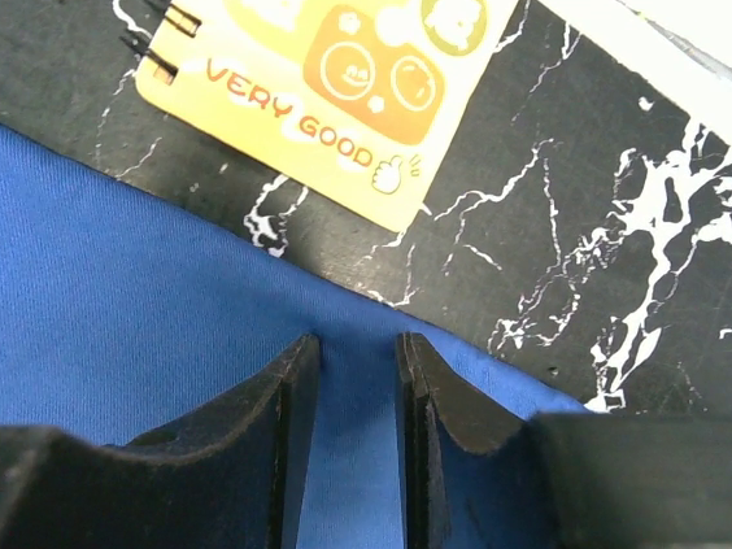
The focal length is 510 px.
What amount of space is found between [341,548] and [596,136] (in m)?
0.16

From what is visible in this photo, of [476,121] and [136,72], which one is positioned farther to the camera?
[476,121]

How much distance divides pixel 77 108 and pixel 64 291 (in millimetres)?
46

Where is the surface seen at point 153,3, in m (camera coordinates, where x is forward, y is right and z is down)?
(0.131, -0.054, -0.069)

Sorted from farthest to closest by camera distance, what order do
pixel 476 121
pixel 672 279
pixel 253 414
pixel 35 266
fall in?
pixel 672 279 > pixel 476 121 > pixel 35 266 > pixel 253 414

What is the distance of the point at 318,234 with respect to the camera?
0.15 m

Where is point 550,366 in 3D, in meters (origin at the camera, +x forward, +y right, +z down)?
(0.180, 0.066, 0.033)

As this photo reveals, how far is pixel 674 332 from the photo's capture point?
0.634 feet

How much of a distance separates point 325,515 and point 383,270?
79mm

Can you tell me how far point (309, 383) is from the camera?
0.403 feet

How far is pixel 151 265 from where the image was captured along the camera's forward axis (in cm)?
13.5

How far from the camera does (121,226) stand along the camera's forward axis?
13.2cm

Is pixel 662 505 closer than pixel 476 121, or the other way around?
pixel 662 505

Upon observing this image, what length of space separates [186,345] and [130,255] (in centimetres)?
2.8

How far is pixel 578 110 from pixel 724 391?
135mm

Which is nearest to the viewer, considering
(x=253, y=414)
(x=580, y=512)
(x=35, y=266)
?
(x=580, y=512)

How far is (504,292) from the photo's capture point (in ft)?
0.56

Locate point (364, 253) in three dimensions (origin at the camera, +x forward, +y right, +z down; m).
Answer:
(0.155, 0.000, -0.006)

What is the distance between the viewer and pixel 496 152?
0.533ft

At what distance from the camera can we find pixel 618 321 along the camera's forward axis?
7.29 inches

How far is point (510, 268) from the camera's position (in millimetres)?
170

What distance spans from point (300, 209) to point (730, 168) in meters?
0.17
